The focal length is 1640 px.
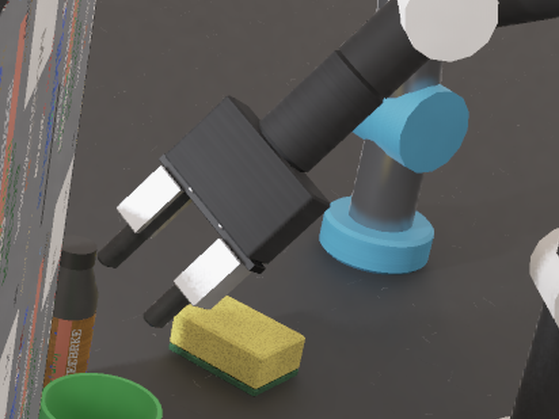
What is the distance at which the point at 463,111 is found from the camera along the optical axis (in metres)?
1.492

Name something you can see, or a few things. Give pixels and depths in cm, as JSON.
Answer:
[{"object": "sponge", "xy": [238, 345], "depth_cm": 127.7}]

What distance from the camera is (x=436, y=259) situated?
157.7 centimetres

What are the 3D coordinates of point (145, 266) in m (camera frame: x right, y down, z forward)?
(-0.118, 0.050, 1.452)

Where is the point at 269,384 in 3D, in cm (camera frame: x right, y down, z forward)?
(-0.8, 13.8, 129.1)

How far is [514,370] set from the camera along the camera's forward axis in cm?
139.9

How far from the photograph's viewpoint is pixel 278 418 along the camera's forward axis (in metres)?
1.257

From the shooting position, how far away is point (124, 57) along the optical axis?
1940 millimetres

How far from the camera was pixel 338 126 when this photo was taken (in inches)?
42.82

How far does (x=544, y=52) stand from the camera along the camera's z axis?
7.422 ft

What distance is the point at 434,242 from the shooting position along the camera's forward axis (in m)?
1.614

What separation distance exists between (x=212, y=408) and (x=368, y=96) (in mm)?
303
